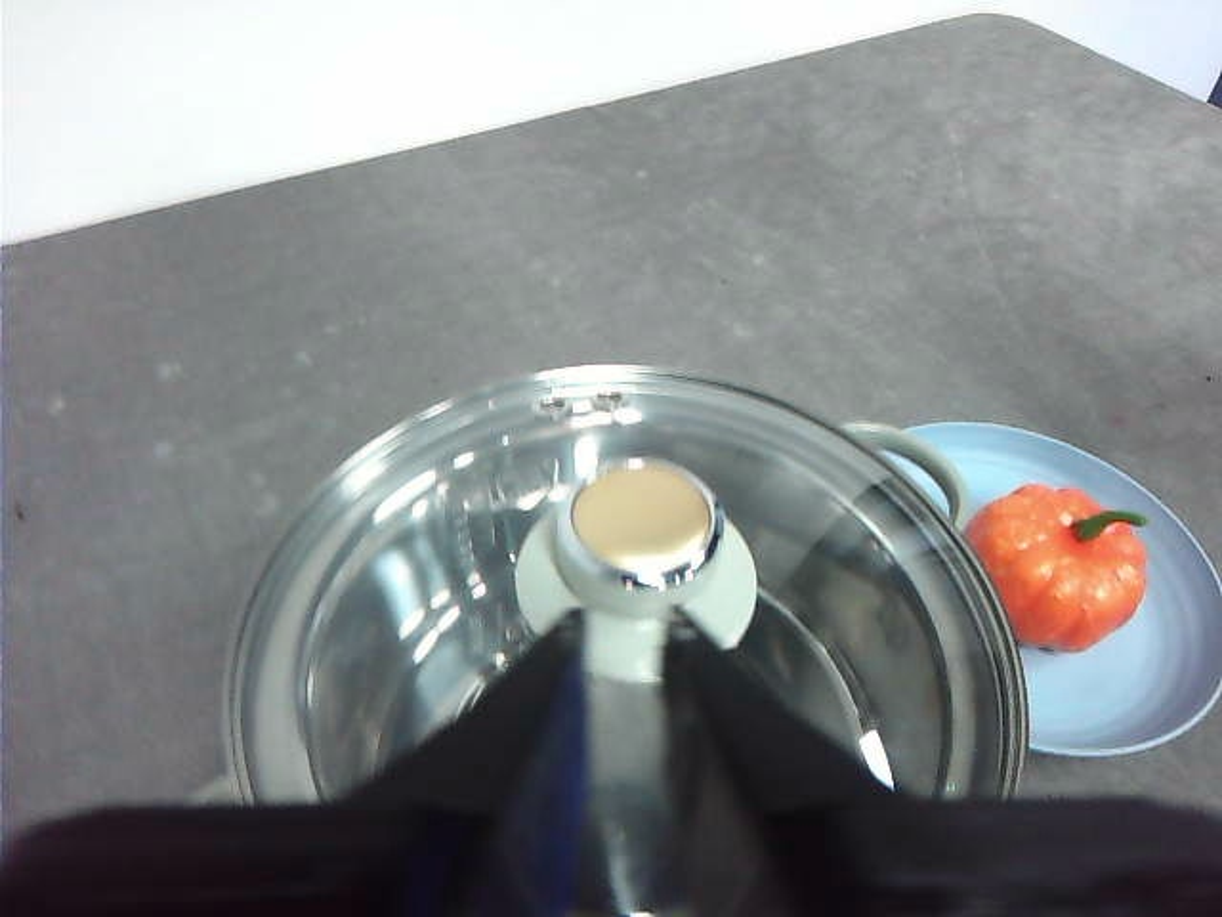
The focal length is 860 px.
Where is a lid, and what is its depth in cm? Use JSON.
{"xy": [621, 491], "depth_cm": 24.3}
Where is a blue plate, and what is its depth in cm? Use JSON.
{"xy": [1138, 688], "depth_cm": 41.6}
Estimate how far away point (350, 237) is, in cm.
66.3
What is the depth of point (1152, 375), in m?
0.58
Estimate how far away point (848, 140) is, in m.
0.80
